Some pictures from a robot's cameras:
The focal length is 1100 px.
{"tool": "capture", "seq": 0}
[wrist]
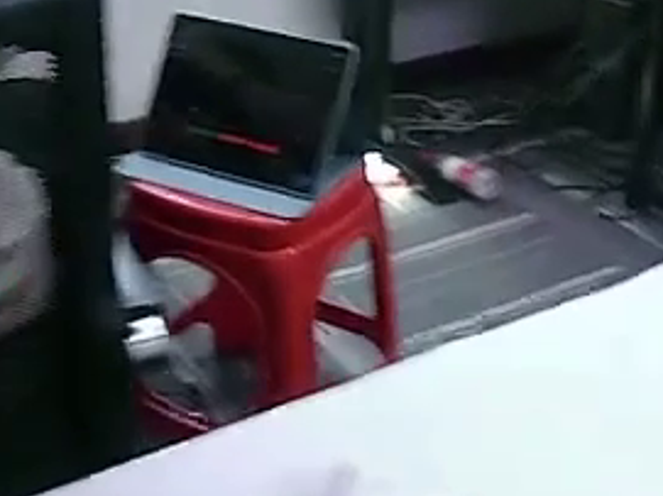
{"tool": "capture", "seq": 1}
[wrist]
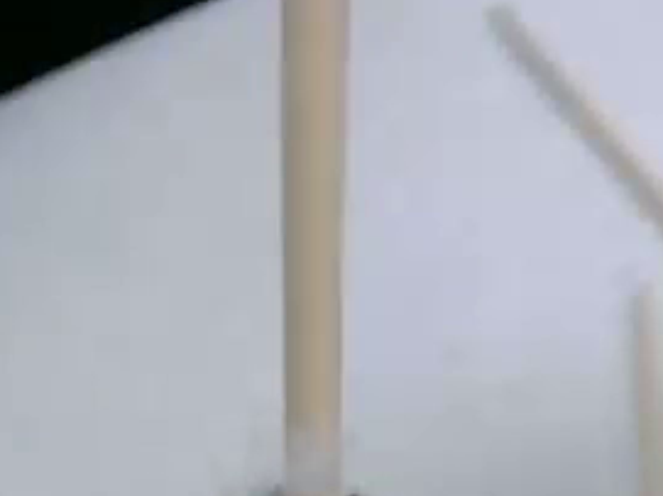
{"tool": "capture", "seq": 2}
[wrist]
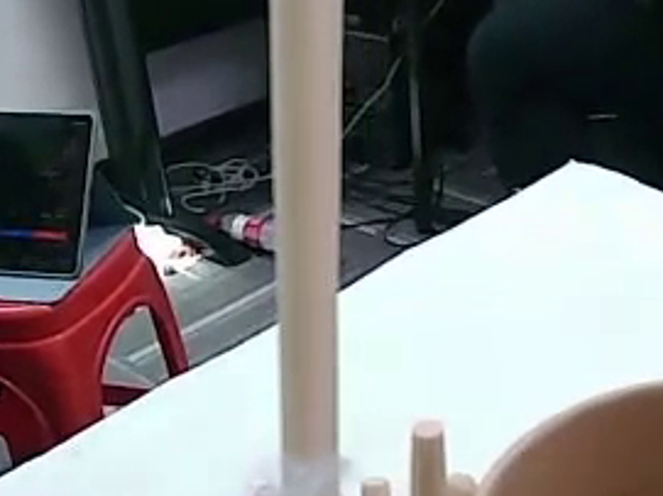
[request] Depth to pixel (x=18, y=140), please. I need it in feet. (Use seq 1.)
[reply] 1.5
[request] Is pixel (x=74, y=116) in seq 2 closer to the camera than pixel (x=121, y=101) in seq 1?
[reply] no
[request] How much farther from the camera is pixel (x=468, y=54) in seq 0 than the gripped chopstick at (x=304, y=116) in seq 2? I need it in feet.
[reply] 9.0
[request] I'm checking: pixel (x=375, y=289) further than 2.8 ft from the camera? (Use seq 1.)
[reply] no
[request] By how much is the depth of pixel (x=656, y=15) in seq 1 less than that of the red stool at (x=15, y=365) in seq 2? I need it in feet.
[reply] 2.8
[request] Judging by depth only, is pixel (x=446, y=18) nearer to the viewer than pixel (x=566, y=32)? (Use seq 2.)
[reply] no
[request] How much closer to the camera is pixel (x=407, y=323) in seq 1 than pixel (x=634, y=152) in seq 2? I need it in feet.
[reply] 5.1
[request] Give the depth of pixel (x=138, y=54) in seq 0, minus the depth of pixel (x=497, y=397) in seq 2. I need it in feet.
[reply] 6.5
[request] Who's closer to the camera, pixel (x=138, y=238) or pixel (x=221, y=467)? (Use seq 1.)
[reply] pixel (x=221, y=467)
